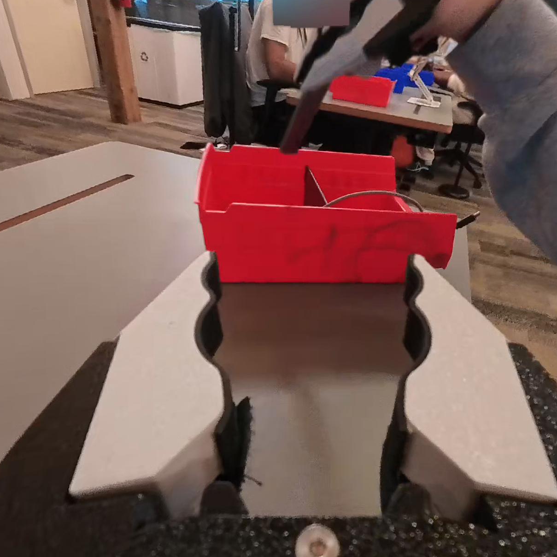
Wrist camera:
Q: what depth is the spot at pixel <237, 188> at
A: approximately 0.57 m
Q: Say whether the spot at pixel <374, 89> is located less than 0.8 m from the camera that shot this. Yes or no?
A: no
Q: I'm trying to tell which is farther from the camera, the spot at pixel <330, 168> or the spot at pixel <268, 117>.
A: the spot at pixel <268, 117>
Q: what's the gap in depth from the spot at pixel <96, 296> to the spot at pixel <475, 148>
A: approximately 3.45 m
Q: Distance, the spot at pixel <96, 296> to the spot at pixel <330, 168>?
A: approximately 0.36 m
